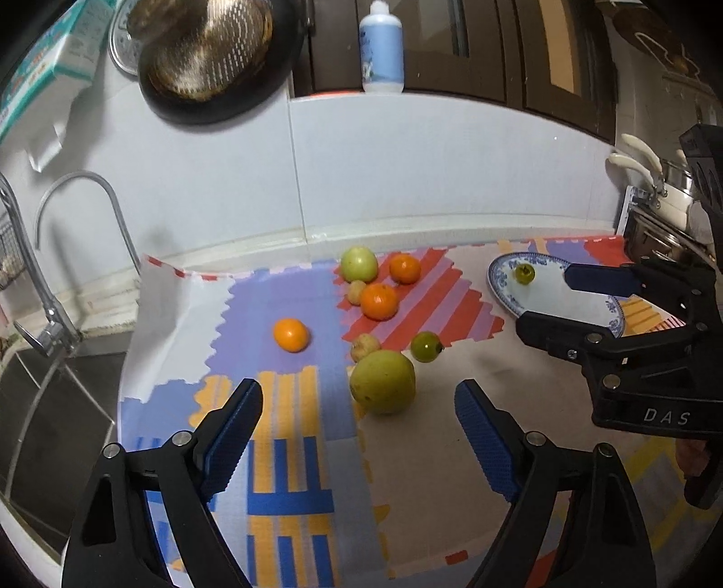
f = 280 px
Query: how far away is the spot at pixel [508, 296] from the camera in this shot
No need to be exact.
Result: 304 millimeters.
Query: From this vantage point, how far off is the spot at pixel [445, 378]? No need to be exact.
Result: 231 millimeters.
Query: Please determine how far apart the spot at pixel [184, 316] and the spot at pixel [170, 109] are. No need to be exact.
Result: 281 millimeters.
